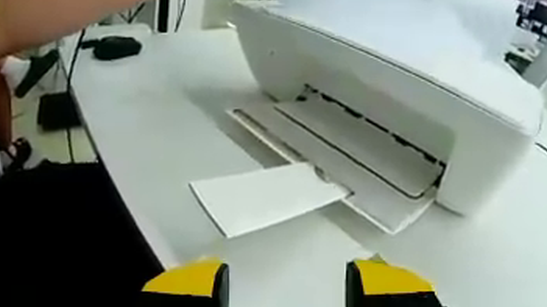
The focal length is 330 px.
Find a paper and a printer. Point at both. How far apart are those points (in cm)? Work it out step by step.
Paper: pixel (245, 203), depth ≈ 23.6 cm
Printer: pixel (435, 130), depth ≈ 28.4 cm
Offset across the image ≈ 17.7 cm
Depth offset = 28.4 − 23.6 = 4.8 cm
Straight-line distance = √(offset across the image² + depth offset²) = √(17.7² + 4.8²) = 18.3 cm
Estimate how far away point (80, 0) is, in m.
0.28
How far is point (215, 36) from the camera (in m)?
0.81
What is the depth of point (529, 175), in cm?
44.6
